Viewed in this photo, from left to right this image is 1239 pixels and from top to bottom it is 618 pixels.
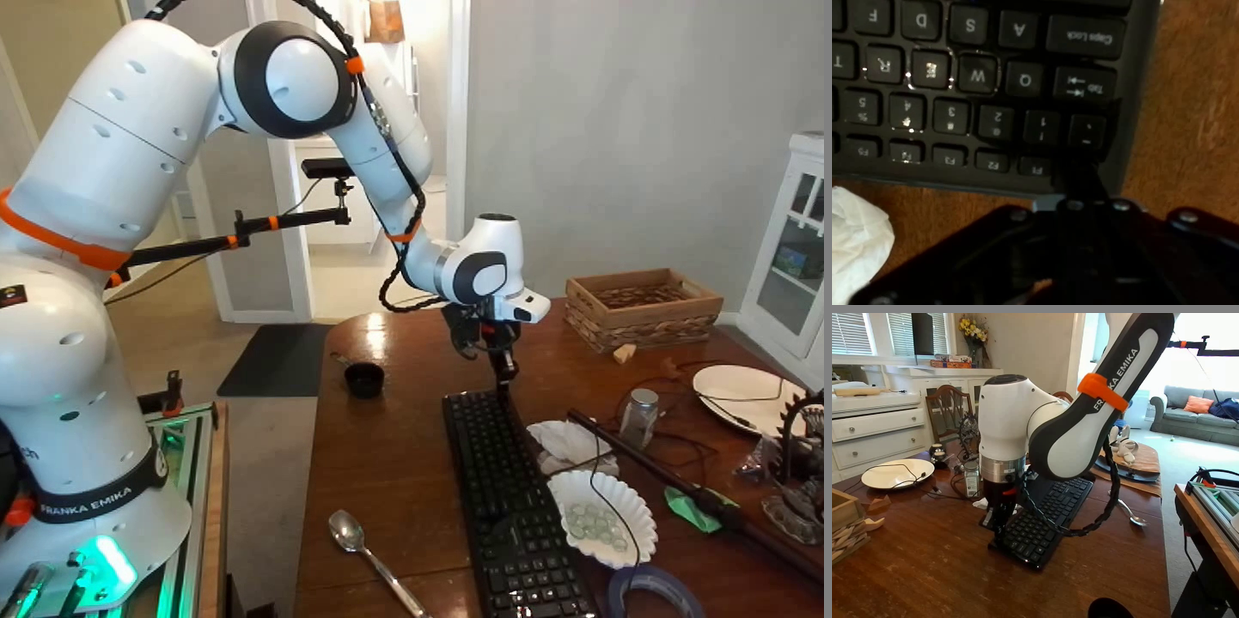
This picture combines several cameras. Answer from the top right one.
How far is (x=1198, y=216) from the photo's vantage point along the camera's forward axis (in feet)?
0.405

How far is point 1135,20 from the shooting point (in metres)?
0.159

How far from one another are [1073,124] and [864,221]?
0.361 feet

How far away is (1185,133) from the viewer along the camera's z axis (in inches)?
7.81

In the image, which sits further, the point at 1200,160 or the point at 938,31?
the point at 1200,160

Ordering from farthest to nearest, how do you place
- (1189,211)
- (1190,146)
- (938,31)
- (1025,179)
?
(1190,146) → (1025,179) → (938,31) → (1189,211)

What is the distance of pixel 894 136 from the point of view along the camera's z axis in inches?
6.69

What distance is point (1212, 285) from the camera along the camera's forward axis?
8.9 centimetres

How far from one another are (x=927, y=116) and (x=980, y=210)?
0.067 m

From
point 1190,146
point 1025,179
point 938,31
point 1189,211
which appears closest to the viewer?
point 1189,211

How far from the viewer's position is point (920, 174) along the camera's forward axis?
0.178m

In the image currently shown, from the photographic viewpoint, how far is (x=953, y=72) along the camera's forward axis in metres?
0.160

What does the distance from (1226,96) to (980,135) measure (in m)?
0.112

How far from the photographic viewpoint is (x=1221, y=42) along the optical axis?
18.0 centimetres

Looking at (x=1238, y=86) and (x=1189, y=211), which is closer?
(x=1189, y=211)

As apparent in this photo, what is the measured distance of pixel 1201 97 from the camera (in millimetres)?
191

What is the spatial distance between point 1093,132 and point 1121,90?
0.067ft

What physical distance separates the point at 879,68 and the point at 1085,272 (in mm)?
115

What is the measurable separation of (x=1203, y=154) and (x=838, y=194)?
17.4 cm

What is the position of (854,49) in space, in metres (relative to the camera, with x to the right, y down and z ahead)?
(-0.072, -0.041, 0.154)

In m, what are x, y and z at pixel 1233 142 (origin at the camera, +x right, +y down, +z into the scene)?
(0.093, -0.005, 0.201)

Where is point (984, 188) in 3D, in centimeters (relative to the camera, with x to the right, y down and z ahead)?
(-2.3, 1.6, 18.2)

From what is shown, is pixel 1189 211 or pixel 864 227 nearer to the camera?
pixel 1189 211
